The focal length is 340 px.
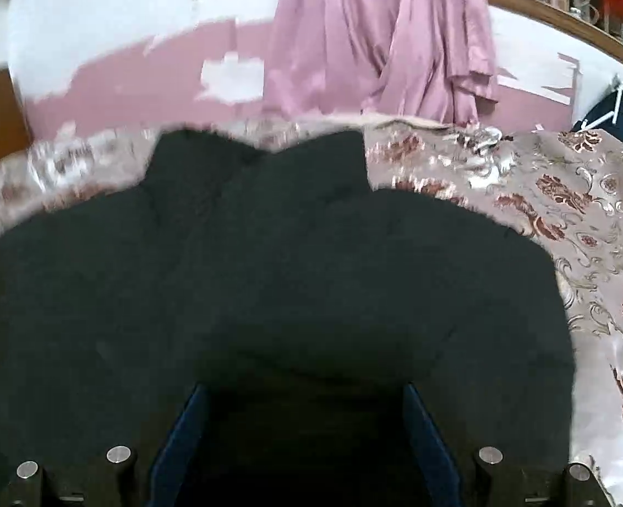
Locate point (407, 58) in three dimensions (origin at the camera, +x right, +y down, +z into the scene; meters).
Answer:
(0.265, -0.551, 0.806)

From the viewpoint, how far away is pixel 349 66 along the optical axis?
85.6 centimetres

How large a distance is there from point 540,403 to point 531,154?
900 millimetres

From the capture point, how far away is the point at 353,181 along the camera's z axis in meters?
0.276

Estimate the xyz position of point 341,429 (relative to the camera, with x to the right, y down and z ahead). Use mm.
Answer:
(12, 66, 115)

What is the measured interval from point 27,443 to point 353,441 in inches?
6.09

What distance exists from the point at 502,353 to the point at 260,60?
1.041 metres

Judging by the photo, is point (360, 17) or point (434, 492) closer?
point (434, 492)

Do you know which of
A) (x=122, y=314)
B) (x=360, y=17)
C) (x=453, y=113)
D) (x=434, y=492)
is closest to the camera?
(x=434, y=492)

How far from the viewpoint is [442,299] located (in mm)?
171

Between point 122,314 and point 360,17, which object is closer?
point 122,314

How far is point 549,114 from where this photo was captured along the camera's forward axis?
85.6 cm

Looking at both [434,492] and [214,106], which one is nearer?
[434,492]

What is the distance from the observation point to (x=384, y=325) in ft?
0.521

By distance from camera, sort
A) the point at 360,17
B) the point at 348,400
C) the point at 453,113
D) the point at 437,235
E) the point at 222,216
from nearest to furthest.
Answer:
the point at 348,400 < the point at 437,235 < the point at 222,216 < the point at 360,17 < the point at 453,113

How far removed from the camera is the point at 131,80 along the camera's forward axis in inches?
37.85

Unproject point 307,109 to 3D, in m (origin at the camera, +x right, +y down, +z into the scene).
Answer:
(-0.010, -0.435, 0.961)

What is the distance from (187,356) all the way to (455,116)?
981 mm

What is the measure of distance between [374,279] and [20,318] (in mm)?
240

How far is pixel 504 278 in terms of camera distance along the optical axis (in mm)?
183

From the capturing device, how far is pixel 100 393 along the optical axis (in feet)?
0.427

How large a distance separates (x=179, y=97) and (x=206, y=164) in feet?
2.907

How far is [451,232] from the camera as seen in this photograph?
0.220 meters
